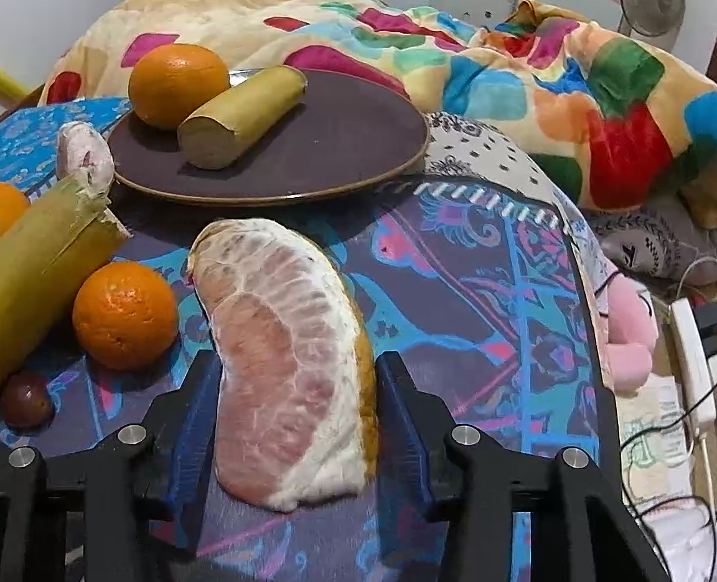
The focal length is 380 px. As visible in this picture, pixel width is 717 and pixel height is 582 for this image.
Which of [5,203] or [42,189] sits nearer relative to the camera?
[5,203]

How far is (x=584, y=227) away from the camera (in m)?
0.37

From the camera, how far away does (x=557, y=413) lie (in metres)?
0.12

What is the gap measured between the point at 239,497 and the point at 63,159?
6.86 inches

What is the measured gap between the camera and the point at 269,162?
19.5 centimetres

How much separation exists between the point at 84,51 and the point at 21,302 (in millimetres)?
701

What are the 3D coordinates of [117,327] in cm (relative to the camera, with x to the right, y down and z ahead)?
(-7.1, 1.2, 9.8)

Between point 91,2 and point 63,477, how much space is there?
1887mm

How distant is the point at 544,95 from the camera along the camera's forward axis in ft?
1.45

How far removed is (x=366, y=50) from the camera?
46.5cm

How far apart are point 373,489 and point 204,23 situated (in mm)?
673

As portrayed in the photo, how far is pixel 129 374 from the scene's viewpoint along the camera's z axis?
0.11 metres

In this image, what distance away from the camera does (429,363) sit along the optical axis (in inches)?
5.29

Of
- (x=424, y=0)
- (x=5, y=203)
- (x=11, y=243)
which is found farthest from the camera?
(x=424, y=0)

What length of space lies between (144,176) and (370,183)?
11.3 cm

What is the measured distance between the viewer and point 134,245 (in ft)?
0.50

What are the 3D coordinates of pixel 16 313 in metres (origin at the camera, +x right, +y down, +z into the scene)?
(-0.104, 0.009, 0.084)

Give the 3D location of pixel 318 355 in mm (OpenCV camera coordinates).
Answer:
(-11, 18, 108)

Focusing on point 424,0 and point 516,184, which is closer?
point 516,184

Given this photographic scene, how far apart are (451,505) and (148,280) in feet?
0.34

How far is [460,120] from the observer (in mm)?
253

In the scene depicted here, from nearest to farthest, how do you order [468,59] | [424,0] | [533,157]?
[533,157] < [468,59] < [424,0]

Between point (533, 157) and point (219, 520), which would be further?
point (533, 157)
